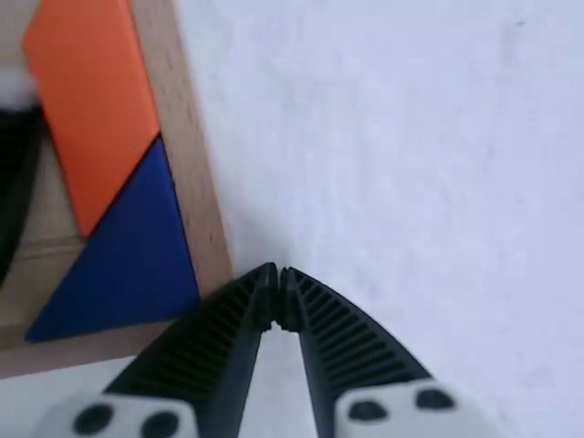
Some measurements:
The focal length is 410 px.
**Find out if the spot at (432, 134) is farther than 0.06 metres from the camera
Write 1 for yes and 0 for no.**
1

**How much larger is the depth of the spot at (213, 304) than that of the spot at (208, 414) in m? Reply in plain English.**
Looks like 0.029 metres.

**Need the farther of the spot at (194, 356) and the spot at (39, 250) from the camera. Reply in plain English.**
The spot at (39, 250) is the more distant one.

**Please report the distance between the lens and the spot at (435, 17). (Unit: m) Reply in plain English.**
0.109 metres, roughly.

**Looking at this photo, what's the depth of the spot at (537, 149) in m? Reply in plain English.**
The camera is 0.121 metres from the spot at (537, 149).

